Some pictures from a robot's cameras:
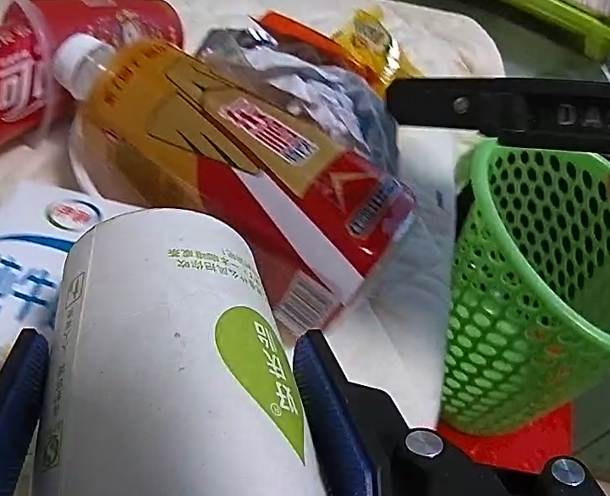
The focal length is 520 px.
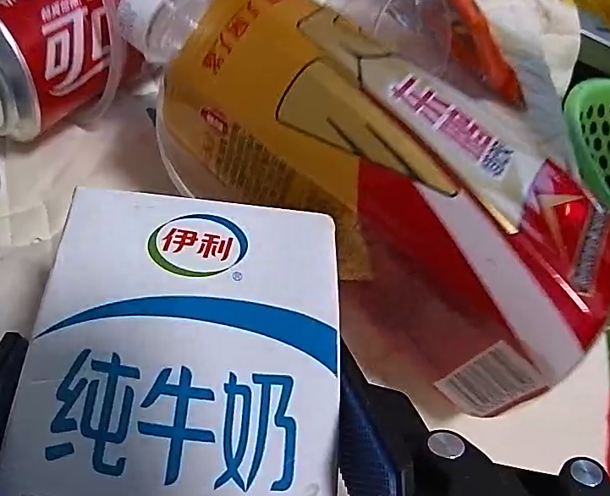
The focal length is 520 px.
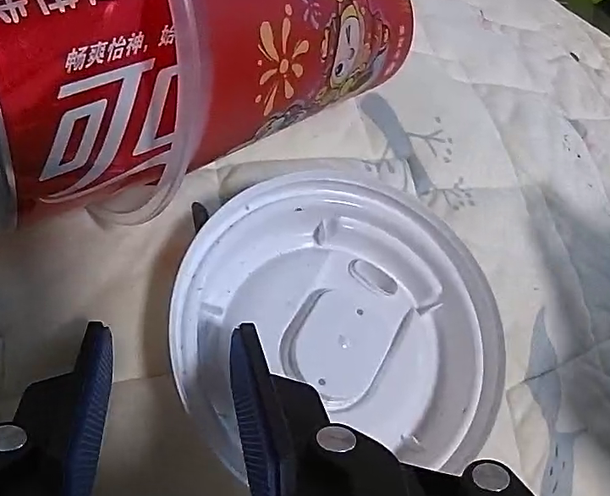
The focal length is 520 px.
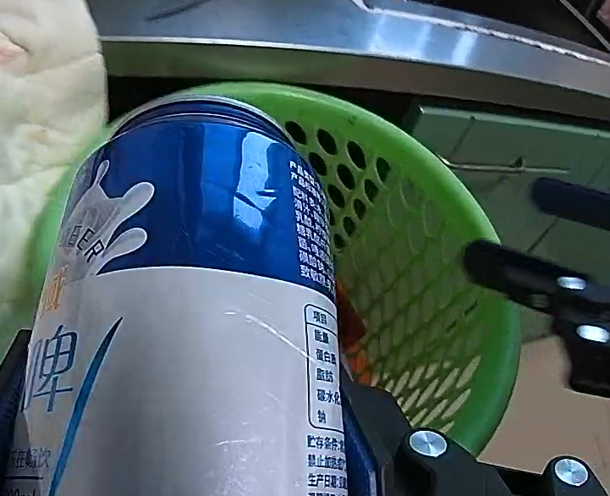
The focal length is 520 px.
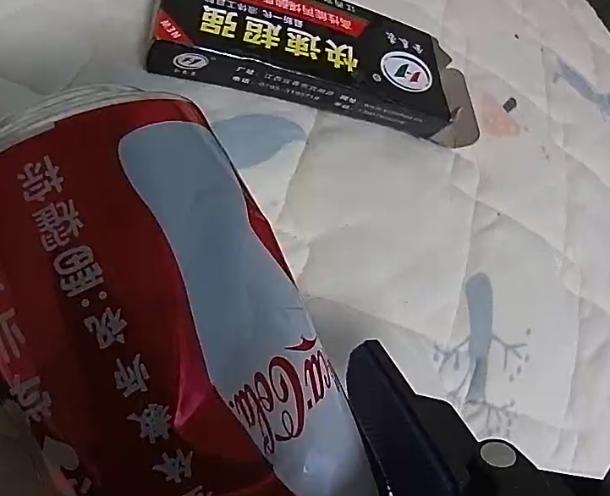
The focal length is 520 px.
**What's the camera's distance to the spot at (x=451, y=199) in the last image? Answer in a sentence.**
It's 20 centimeters away.

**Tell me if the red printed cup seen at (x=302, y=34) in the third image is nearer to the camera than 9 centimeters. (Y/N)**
N

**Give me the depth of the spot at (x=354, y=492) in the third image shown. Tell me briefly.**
7 centimeters from the camera.

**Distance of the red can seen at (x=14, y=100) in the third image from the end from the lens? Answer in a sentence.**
The camera is 8 centimeters from the red can seen at (x=14, y=100) in the third image from the end.

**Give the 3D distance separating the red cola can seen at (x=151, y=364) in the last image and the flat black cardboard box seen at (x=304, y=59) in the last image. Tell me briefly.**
Close to 12 centimeters.

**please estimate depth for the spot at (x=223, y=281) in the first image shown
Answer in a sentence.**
It's roughly 11 centimeters from the lens.

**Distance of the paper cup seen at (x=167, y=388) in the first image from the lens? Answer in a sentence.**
The camera is 9 centimeters from the paper cup seen at (x=167, y=388) in the first image.

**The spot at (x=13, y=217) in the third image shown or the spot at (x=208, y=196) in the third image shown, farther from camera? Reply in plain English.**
The spot at (x=208, y=196) in the third image shown, I'd say.

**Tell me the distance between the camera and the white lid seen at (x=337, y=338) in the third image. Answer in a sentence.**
I'd say 15 centimeters.

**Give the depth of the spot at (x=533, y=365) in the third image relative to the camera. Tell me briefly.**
Looks like 17 centimeters.

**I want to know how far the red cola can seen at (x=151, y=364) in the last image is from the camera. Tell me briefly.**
8 centimeters from the camera.

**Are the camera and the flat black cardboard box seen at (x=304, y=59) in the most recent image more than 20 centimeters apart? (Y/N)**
N

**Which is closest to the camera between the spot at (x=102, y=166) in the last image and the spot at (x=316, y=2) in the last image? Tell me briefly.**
Should be the spot at (x=102, y=166) in the last image.

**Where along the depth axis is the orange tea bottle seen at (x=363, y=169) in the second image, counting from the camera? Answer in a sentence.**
Its depth is about 13 centimeters.

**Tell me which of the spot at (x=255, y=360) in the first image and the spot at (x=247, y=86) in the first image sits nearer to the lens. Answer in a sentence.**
The spot at (x=255, y=360) in the first image is closer to the camera.

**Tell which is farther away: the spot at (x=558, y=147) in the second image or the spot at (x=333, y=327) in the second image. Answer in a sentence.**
I think the spot at (x=558, y=147) in the second image.

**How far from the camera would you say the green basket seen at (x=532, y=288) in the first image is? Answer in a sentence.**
The green basket seen at (x=532, y=288) in the first image sits about 35 centimeters away.

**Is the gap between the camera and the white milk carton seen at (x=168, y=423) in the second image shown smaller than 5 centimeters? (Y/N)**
N

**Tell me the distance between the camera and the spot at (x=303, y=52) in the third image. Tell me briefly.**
12 centimeters or so.

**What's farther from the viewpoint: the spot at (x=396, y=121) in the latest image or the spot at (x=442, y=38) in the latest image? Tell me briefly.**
the spot at (x=442, y=38) in the latest image

